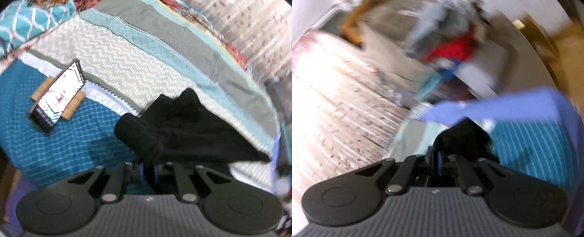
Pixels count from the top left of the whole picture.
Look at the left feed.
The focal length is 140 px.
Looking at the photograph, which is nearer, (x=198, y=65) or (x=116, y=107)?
(x=116, y=107)

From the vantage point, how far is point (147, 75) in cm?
40.7

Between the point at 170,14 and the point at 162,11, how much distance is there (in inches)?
2.01

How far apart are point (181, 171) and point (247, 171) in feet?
1.798

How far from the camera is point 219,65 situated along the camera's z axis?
0.590m

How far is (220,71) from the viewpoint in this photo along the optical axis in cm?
58.4

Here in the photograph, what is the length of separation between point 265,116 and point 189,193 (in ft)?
3.031

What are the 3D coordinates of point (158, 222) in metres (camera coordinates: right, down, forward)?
(0.003, 0.038, 0.044)

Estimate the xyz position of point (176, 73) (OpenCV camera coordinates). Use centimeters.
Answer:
(9.9, -19.7, 48.2)

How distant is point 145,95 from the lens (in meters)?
0.361

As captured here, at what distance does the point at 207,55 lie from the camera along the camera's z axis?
1.877ft

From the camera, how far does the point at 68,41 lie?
12.84 inches

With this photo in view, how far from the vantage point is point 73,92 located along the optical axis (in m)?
0.252

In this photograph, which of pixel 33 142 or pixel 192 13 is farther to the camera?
pixel 192 13

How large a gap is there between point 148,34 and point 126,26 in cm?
10.1

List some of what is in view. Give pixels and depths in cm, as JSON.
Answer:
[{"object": "phone", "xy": [58, 94], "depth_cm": 21.0}]

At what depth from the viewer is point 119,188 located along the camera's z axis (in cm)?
6.6

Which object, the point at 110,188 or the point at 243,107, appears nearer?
the point at 110,188
